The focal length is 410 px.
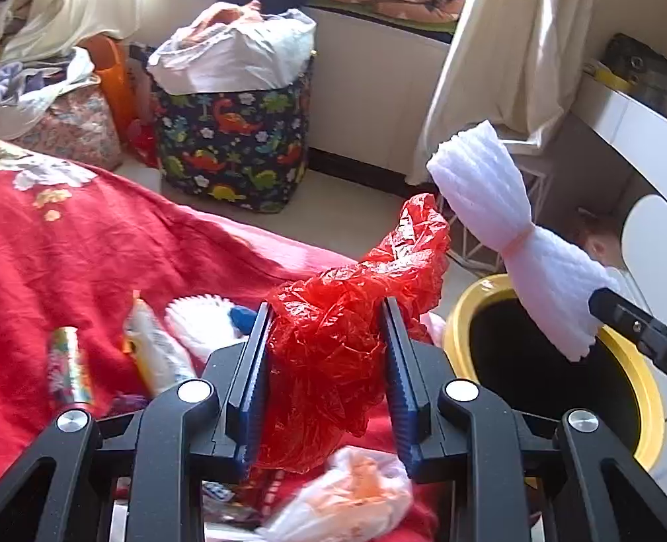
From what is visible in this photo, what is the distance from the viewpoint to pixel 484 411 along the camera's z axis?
0.073 meters

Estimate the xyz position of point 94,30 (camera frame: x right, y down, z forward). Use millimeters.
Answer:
(-913, -879, 1141)

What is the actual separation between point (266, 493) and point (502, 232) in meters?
0.203

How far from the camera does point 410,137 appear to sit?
1429mm

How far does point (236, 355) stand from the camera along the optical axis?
9.6 centimetres

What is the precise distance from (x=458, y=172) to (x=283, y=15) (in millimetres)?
1231

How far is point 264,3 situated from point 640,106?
1184 mm

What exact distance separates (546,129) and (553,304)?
1066 mm

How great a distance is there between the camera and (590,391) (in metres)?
0.403

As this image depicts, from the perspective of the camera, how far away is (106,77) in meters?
1.163

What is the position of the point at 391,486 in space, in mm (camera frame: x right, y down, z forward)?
(31, 119, 199)

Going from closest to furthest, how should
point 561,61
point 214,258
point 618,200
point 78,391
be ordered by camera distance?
point 78,391, point 214,258, point 561,61, point 618,200

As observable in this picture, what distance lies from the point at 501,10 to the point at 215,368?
4.283ft

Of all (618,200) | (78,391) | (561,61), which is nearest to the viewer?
(78,391)

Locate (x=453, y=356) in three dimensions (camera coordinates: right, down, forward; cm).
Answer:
(9.6, 7.1, 31.5)

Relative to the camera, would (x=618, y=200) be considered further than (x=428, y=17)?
Yes

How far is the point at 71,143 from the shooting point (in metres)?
1.061

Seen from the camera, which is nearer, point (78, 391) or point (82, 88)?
point (78, 391)

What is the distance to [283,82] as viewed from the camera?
102.8cm

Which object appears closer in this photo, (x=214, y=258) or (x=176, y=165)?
(x=214, y=258)

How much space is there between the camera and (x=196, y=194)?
1.258 m

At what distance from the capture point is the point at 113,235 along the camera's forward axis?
337 millimetres

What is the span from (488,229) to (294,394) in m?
0.154
